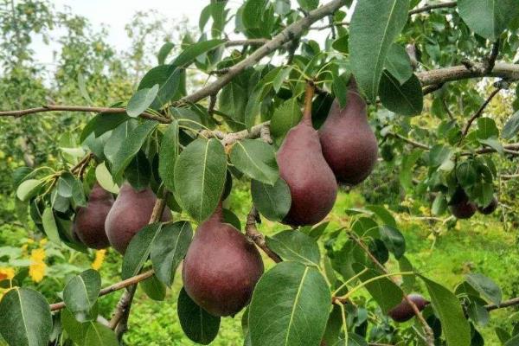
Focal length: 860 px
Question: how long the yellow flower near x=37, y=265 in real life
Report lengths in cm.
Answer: close to 9 cm

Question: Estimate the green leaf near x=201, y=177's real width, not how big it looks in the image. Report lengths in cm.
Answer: Just about 4 cm.

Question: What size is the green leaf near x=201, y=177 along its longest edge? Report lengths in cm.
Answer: I'd guess 7 cm.

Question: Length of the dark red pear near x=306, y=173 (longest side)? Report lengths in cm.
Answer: About 12 cm, I think.

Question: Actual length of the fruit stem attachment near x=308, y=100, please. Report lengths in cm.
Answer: That's around 4 cm.

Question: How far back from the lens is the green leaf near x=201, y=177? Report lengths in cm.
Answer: Estimated at 73 cm.

